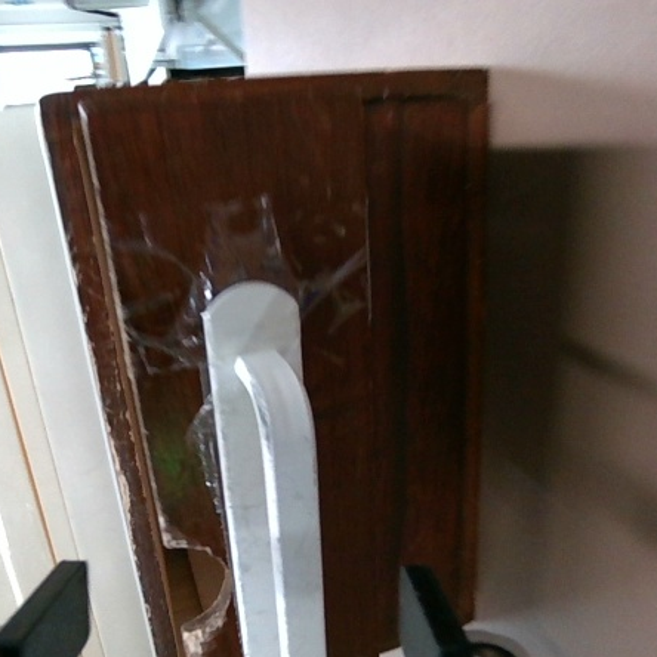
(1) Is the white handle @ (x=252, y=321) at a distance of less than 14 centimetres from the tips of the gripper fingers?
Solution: yes
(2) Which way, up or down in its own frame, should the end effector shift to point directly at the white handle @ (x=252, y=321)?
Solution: up
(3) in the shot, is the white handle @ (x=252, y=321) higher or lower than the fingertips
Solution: higher
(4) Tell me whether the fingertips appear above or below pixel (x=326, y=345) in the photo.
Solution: below
